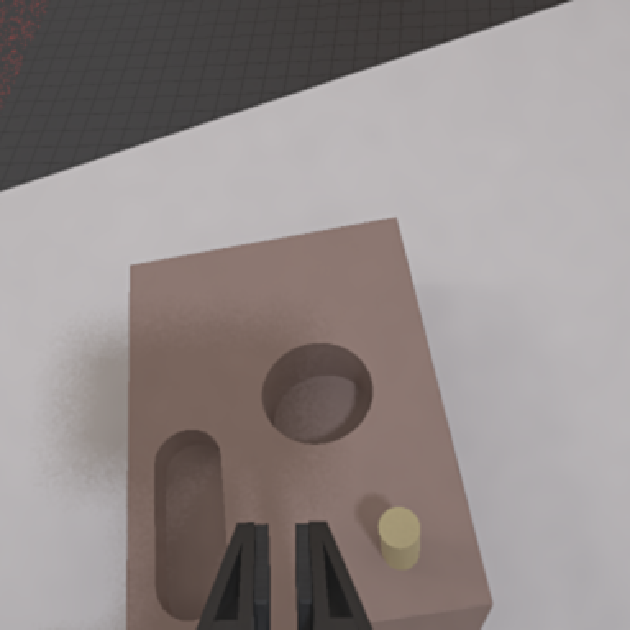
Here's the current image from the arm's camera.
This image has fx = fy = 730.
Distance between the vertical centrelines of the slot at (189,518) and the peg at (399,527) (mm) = 52 mm
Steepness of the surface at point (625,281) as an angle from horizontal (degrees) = 0°
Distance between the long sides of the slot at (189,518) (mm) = 18 mm
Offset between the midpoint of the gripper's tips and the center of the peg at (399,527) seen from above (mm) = 23 mm
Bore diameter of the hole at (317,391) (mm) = 30 mm
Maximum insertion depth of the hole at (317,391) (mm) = 20 mm
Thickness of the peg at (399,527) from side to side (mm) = 9 mm
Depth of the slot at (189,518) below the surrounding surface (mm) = 10 mm
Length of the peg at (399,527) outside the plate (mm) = 20 mm
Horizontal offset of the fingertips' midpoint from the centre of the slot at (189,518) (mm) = 39 mm
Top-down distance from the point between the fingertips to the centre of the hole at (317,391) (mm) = 55 mm
